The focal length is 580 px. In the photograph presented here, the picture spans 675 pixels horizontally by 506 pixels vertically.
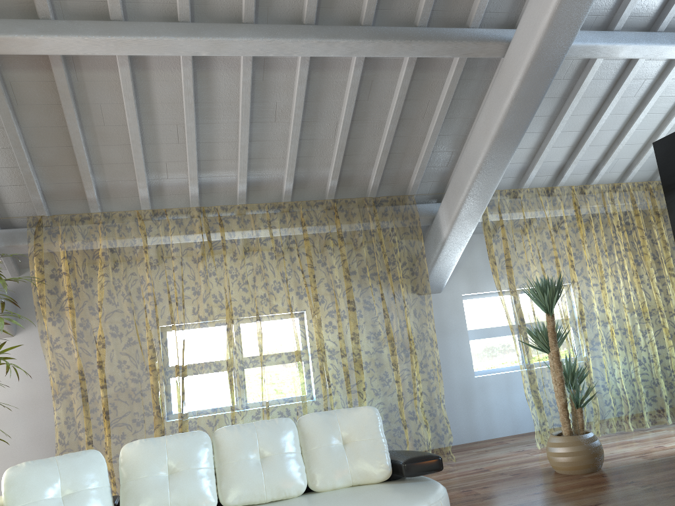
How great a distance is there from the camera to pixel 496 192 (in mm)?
11927

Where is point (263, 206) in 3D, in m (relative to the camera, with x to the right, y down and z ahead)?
(-1.44, -0.90, 11.36)

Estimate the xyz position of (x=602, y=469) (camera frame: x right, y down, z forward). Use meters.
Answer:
(2.04, 1.67, 4.50)

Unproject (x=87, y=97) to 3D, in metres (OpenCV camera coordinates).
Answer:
(-1.84, -1.14, 4.29)

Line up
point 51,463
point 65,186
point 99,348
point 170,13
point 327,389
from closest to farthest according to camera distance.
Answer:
point 51,463 → point 170,13 → point 65,186 → point 327,389 → point 99,348

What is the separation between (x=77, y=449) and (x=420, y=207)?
7897mm

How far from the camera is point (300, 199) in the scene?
18.7ft

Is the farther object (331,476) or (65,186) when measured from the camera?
(65,186)

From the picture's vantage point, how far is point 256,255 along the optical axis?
37.0 ft

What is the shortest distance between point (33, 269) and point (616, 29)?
411 inches

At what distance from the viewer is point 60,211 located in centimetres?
514

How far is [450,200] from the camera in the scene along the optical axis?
18.1 feet

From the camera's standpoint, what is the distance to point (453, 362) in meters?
6.46

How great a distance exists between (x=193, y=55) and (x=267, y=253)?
7.53 meters

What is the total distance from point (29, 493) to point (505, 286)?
10.2 m

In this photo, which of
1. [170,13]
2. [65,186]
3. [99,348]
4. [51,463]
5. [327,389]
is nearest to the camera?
[51,463]

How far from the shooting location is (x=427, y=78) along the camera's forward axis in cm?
482

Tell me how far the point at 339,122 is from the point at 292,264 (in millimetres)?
6072

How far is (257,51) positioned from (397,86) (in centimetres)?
132

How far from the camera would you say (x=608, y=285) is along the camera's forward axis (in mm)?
12349

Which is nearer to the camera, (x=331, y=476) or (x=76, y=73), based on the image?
(x=331, y=476)

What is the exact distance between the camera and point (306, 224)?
11.2 metres

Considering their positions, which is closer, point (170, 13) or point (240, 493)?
point (240, 493)
